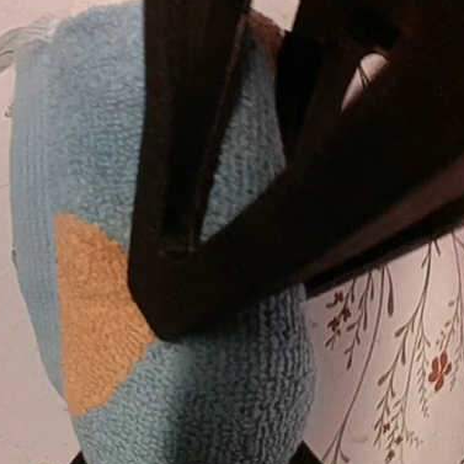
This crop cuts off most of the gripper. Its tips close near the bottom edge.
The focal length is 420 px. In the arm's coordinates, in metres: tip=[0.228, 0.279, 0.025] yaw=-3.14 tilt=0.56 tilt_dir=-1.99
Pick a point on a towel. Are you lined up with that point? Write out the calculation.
Towel: at (190, 427)
Going straight down, the gripper lands at: (193, 455)
Gap right in the image ≈ -0.008 m
Gap up in the image ≈ 0.020 m
Image right, in the arm's axes = (cos(yaw), sin(yaw)) = (cos(-3.14), sin(-3.14)) = (-1.000, -0.002)
Image up, in the arm's axes = (-sin(yaw), cos(yaw)) = (0.002, -1.000)
Move = gap right × image right + gap up × image up = -0.008 × (-1.000, -0.002) + 0.020 × (0.002, -1.000) = (0.008, -0.020) m
Target = tip + move = (0.228, 0.279) + (0.008, -0.020) = (0.236, 0.259) m
Length of the move = √(0.008² + (-0.020)²) = 0.022 m
Lined up (within 0.02 m)? 0.022 ≥ 0.02, so no
